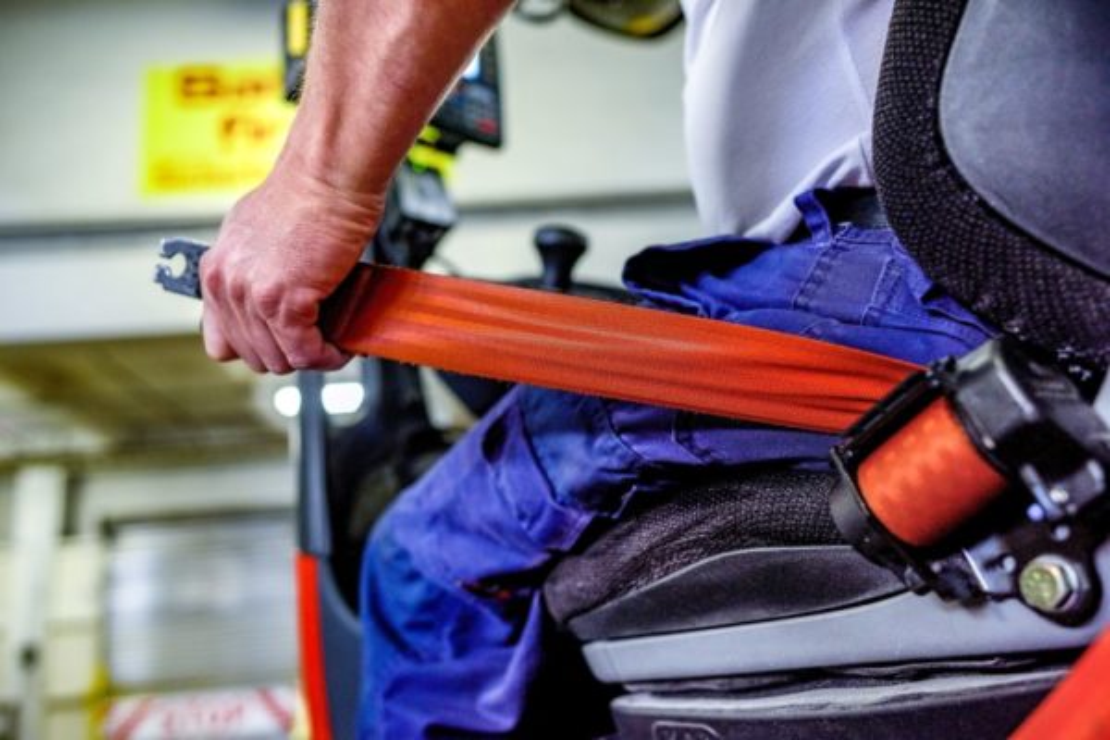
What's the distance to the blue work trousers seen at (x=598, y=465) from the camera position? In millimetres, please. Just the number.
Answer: 1105
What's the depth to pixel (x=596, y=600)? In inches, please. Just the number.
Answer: 47.4
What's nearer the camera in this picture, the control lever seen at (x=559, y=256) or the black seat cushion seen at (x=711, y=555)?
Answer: black seat cushion
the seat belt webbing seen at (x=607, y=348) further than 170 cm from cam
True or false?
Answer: False
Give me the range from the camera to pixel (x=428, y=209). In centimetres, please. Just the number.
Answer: 184.0
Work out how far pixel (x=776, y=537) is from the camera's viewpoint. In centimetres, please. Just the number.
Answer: 105.4
